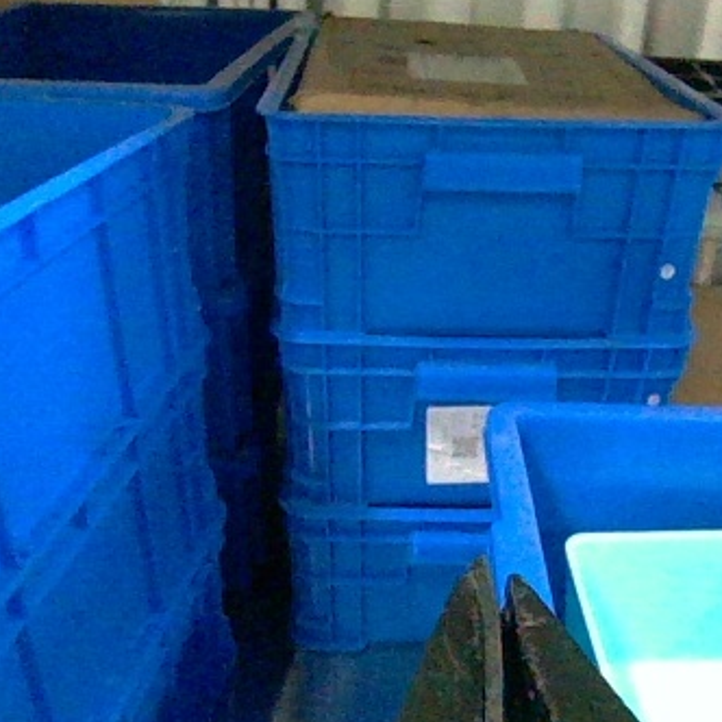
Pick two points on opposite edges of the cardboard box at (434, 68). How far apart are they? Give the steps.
True span ≈ 28.4 cm
Opposite edges: (306, 64), (643, 75)
Span in pixels = √((643 - 306)² + (75 - 64)²) = 337 px
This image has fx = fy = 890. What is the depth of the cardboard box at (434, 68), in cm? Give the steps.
Depth = focal length × true span / span in pixels = 890 × 28.4 / 337 = 75.0 cm
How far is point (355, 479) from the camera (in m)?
0.701
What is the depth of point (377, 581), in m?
0.754
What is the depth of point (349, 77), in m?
0.672
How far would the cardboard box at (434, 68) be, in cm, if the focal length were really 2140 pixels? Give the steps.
Depth = focal length × true span / span in pixels = 2140 × 28.4 / 337 = 180.3 cm
